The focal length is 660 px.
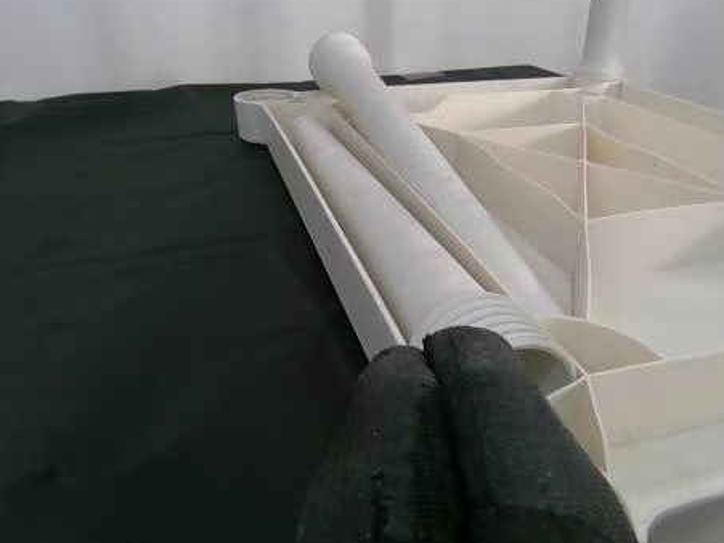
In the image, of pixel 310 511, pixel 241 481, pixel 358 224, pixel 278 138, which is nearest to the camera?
pixel 310 511

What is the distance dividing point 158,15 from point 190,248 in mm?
418

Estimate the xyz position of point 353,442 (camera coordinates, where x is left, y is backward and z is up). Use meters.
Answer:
(0.001, -0.069, -0.018)

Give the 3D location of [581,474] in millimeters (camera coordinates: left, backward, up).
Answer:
(-22, -62, -20)

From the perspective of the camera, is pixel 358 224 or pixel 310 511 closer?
pixel 310 511

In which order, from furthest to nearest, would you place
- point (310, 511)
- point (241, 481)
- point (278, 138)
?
1. point (278, 138)
2. point (241, 481)
3. point (310, 511)

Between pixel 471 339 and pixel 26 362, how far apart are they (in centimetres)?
24.3

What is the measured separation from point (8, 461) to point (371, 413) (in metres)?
0.198

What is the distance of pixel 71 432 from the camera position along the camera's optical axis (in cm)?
23.5

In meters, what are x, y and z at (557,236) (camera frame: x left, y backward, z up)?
(-0.093, -0.307, 0.016)

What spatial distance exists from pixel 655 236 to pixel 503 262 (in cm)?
8.9

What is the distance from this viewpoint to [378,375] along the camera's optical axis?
0.270 feet

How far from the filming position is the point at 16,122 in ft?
1.906

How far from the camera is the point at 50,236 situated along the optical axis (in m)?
0.379

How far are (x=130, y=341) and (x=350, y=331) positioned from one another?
0.095 metres

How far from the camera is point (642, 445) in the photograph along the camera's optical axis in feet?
0.610

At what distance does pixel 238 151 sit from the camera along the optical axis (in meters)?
0.503

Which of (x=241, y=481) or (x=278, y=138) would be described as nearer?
(x=241, y=481)

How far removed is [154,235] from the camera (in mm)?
380

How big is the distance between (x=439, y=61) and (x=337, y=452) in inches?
30.88

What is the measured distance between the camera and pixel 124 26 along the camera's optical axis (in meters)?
0.677

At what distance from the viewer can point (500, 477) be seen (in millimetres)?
62

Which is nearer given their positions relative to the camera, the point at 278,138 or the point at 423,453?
the point at 423,453
